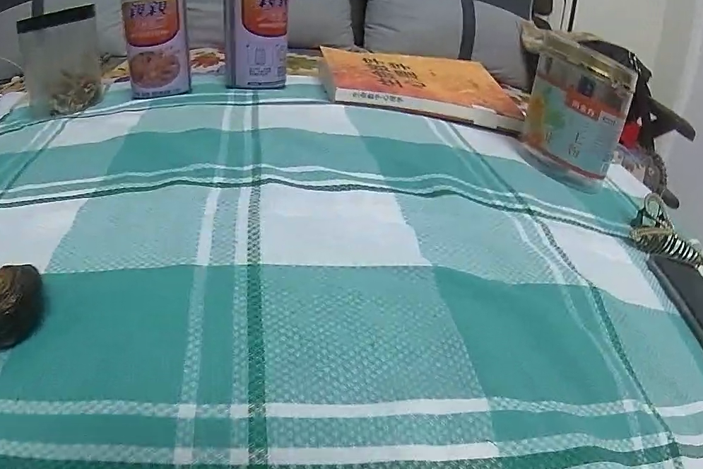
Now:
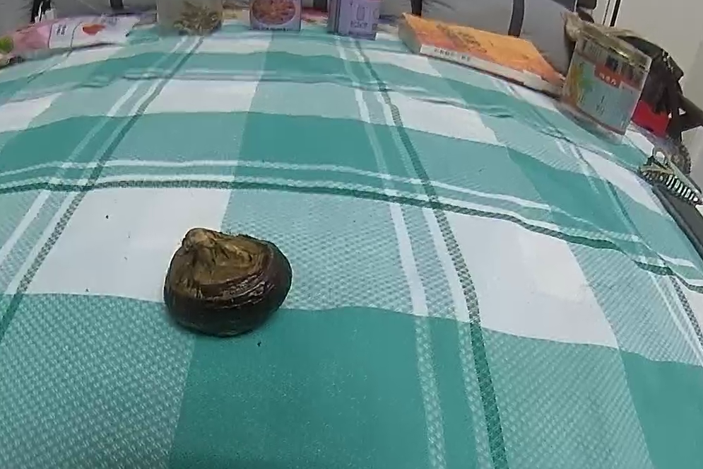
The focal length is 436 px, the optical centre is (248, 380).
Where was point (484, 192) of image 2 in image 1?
[367, 404]
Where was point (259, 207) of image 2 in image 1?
out of view
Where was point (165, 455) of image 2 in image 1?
out of view
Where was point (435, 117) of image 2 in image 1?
[323, 225]
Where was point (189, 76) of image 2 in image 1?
[14, 199]
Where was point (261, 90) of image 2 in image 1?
[79, 220]
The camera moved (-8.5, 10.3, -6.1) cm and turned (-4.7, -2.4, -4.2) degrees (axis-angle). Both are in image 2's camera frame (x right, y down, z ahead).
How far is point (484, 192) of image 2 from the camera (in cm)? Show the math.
In image 1: (367, 404)
Lens distortion: too large to triangulate
Estimated depth ≈ 19.8 cm
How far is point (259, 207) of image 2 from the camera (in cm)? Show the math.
In image 1: out of view, so can't triangulate
Estimated depth ≈ 18.2 cm
